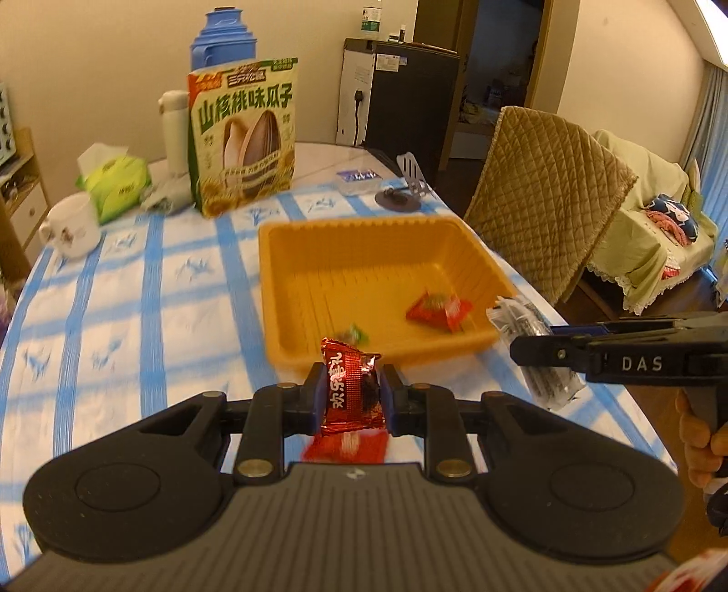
Does the small red packet at [441, 311] measure less than 2 centimeters from side to side? (Y/N) -> N
How long is the small red packet at [441, 311] in actual size in centimetres? -> Around 6.2 centimeters long.
Find the distance between the small red packet at [441, 311] and the camera. (Unit: centimetres) -> Roughly 36.8 centimeters.
